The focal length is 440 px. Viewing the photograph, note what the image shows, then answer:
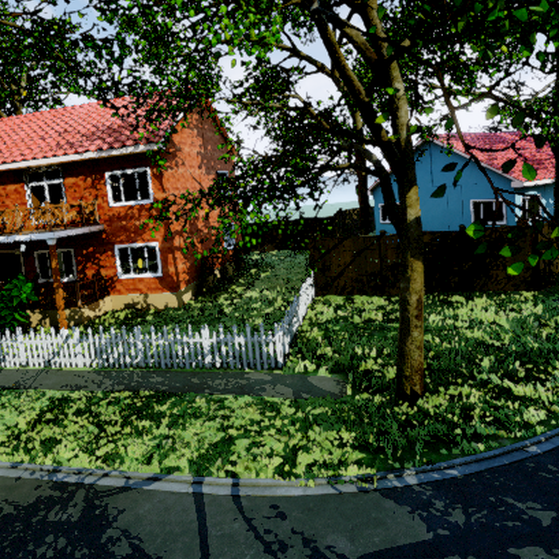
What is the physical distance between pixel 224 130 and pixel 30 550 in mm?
21143

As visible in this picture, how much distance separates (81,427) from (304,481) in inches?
202

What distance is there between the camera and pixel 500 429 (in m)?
8.60

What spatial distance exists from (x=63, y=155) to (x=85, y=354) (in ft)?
28.9

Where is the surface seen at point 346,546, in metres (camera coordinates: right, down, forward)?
(0.84, 3.43, 6.19)

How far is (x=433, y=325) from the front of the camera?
1373 centimetres

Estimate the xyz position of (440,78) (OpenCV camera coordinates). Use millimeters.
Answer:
(1400, -1770, 3746)

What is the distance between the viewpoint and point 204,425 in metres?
9.24

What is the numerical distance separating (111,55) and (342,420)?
881cm

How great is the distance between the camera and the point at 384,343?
41.3 ft

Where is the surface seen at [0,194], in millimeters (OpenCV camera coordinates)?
(-12355, -3779, 18307)

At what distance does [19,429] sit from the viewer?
9619 millimetres

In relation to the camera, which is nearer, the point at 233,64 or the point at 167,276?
the point at 233,64

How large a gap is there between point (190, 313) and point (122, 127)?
27.5ft

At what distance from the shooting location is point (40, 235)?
48.9 feet

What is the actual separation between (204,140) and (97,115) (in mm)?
5155

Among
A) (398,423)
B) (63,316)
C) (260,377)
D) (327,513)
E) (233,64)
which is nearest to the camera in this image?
(233,64)

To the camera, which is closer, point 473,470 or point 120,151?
point 473,470

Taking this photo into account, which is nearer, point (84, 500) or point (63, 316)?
point (84, 500)

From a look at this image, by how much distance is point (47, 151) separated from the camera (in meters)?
17.3

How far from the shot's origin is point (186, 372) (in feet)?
39.0

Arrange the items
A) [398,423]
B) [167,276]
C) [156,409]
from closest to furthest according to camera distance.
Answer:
[398,423] < [156,409] < [167,276]

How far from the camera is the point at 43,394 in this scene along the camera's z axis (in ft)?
36.9
